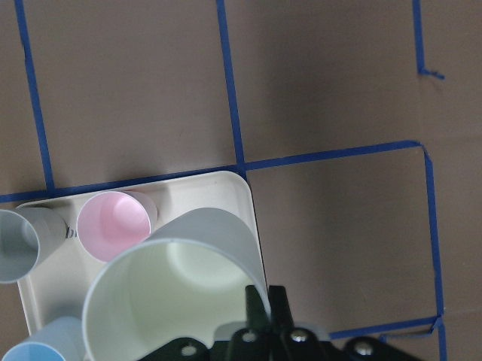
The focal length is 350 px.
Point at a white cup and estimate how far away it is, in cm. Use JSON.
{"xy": [25, 251], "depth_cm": 41.4}
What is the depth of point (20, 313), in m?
0.446
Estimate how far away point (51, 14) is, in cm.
41.6
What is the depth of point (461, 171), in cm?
45.0
